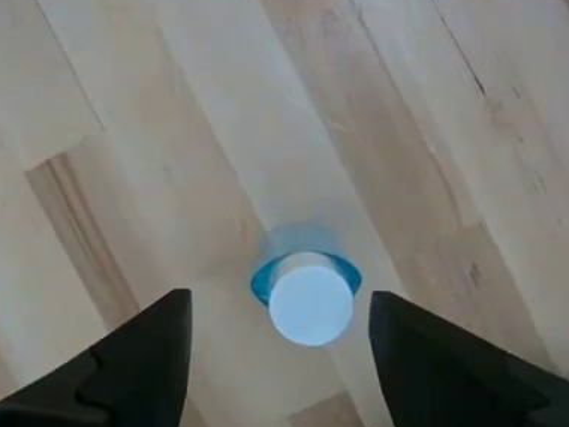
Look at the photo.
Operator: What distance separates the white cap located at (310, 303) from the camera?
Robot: ~13 cm
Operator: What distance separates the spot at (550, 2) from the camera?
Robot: ~22 cm
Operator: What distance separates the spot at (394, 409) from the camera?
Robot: ~9 cm
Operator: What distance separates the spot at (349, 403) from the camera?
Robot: ~22 cm
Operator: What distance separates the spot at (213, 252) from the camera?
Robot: ~22 cm
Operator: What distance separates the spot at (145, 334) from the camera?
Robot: ~8 cm
